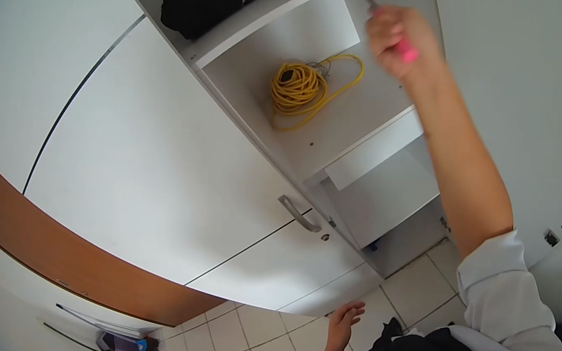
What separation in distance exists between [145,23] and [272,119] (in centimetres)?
50.1

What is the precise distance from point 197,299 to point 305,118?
4.926 feet

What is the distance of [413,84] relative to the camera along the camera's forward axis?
0.691ft

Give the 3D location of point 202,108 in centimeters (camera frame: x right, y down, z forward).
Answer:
(-10.3, -8.4, 31.4)

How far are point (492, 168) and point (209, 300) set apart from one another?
5.972ft

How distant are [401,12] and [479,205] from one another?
21.2 centimetres

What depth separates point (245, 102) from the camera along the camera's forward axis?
2.389ft

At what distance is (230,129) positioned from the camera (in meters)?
0.345

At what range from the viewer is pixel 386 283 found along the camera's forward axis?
47.18 inches

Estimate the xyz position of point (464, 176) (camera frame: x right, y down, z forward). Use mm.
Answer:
(174, 3, 201)

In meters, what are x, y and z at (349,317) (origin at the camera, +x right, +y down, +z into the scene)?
(0.128, 0.291, 0.453)

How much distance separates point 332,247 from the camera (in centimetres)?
68.5

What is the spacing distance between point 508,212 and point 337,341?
1.297 ft

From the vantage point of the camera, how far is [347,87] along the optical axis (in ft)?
2.051

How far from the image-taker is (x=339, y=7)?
0.665 meters

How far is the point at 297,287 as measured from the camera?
803mm

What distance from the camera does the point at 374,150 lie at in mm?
545

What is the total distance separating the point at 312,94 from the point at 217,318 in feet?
5.490
